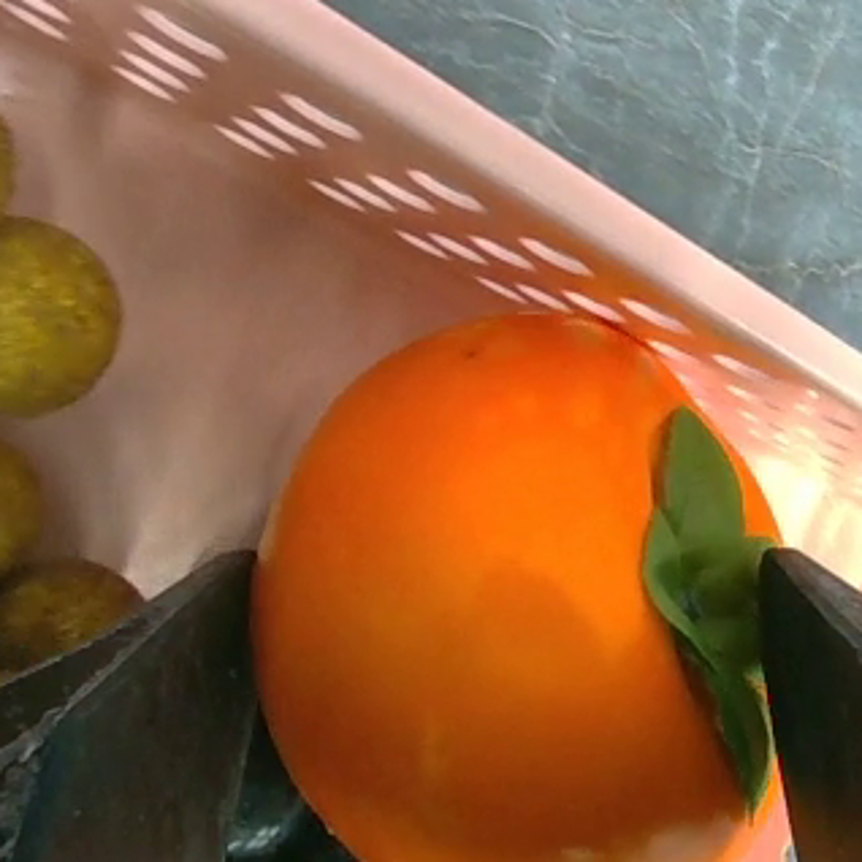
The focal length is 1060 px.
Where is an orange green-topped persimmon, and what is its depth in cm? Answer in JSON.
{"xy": [481, 651], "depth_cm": 11.9}
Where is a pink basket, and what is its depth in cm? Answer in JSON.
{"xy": [456, 191], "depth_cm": 11.5}
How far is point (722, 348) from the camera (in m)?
0.128
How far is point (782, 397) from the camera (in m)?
0.144
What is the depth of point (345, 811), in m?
0.127
